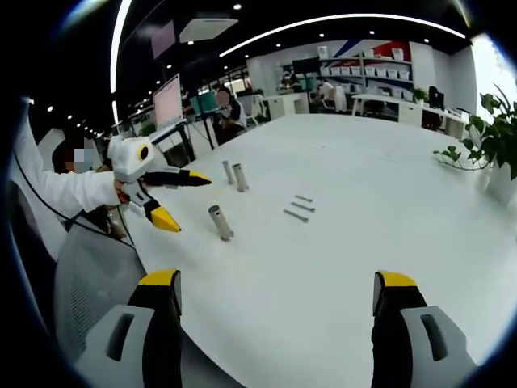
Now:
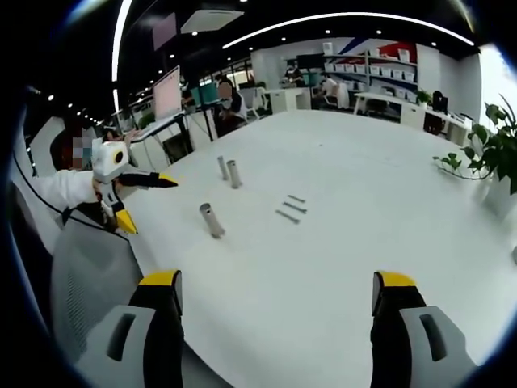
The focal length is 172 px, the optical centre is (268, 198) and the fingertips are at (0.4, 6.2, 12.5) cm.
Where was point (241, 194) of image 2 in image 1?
[248, 197]
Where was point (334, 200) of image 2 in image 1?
[340, 198]
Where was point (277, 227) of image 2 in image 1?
[285, 227]
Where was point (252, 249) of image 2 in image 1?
[262, 249]
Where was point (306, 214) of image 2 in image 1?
[314, 213]
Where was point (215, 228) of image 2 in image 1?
[224, 230]
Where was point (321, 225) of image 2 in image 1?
[329, 223]
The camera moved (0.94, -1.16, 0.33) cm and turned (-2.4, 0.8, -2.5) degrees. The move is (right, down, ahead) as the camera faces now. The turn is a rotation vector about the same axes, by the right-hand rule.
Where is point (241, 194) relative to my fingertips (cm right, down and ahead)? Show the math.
In image 1: (248, 197)
Lens distortion: small
Corrected for the turn = (248, 197) rotated by (2.4, -0.8, 2.5) degrees = (246, 189)
Disparity in x = 246 - 241 = 5 px, too small to triangulate
Depth by eye ≈ 37.4 cm
Right of the camera = (x - centre x) · depth / focal length = (241 - 268) · 37.4 / 172 = -5.9 cm
Down from the camera = (y - centre y) · depth / focal length = (194 - 198) · 37.4 / 172 = -0.9 cm
From the fingertips = (right, down, depth) - fingertips = (-5.9, -0.9, 37.4) - (0.4, 6.2, 12.5) = (-6.3, -7.1, 24.9) cm
Would the fingertips close on that exact spot? no
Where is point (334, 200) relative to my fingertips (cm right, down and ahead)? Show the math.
In image 1: (340, 198)
Lens distortion: small
Corrected for the turn = (340, 198) rotated by (2.4, -0.8, 2.5) degrees = (337, 194)
Disparity in y = 194 - 200 = -6 px, too small to triangulate
Depth by eye ≈ 31.5 cm
Right of the camera ≈ 12.8 cm
Down from the camera ≈ 0.4 cm
From the fingertips = (right, down, depth) - fingertips = (12.8, 0.4, 31.5) - (0.4, 6.2, 12.5) = (12.4, -5.8, 19.0) cm
Would the fingertips close on that exact spot? no
